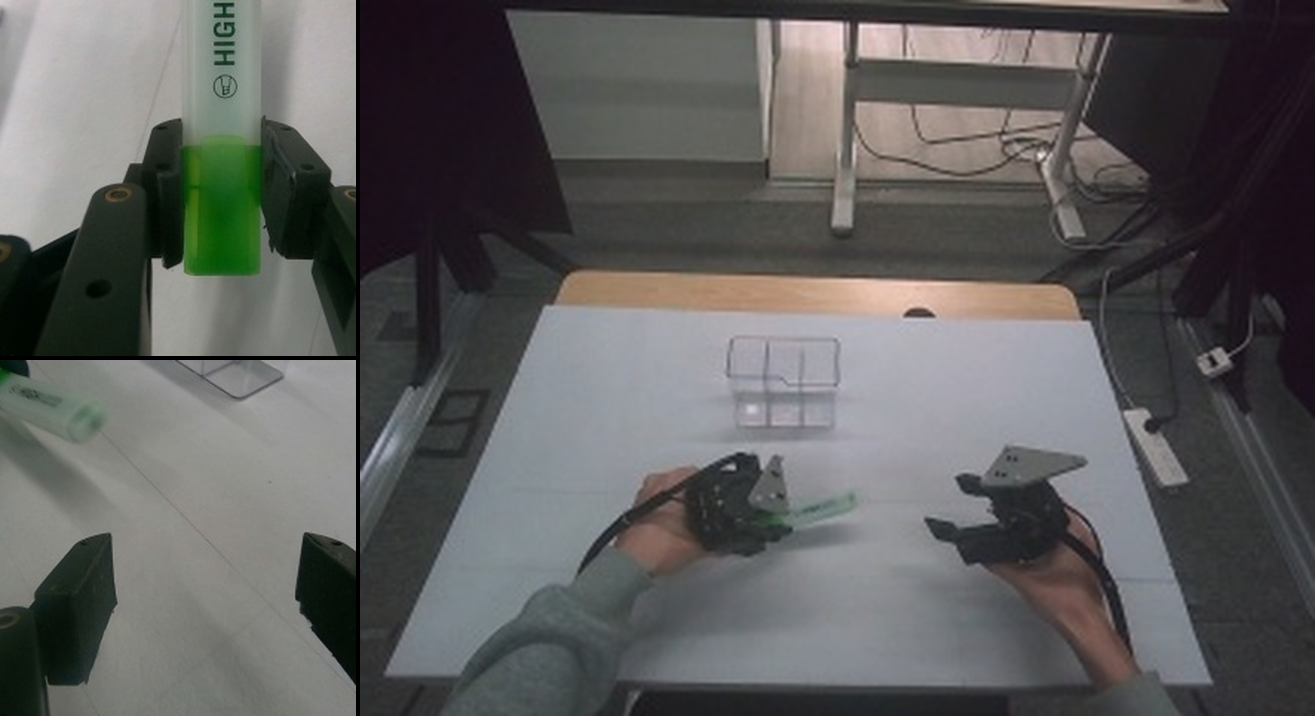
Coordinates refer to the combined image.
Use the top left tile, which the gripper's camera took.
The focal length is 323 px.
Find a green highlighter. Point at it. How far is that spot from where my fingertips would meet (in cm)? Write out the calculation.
Where the fingertips would meet: at (213, 163), depth ~ 10.8 cm
Green highlighter: at (222, 149), depth ~ 9.0 cm
Ahead = object depth - fingertip depth = 9.0 - 10.8 = -1.8 cm
Right of the fingertips ~ 0.2 cm
Down from the fingertips ~ -0.3 cm
Straight-line distance = sqrt(ahead**2 + right**2 + down**2) = sqrt((-1.8)**2 + 0.2**2 + (-0.3)**2) = 1.8 cm
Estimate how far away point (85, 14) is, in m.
0.17
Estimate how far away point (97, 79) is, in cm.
16.0
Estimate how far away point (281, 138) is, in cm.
9.4
